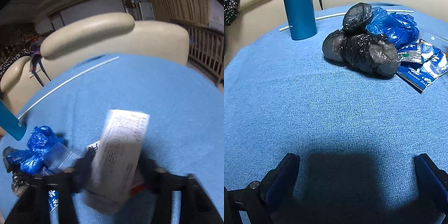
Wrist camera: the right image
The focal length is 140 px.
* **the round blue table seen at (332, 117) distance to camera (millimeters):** 143
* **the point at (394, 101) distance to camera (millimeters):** 146
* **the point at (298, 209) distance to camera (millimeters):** 91
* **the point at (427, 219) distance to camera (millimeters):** 70
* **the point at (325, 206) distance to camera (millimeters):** 92
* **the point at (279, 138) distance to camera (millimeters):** 135
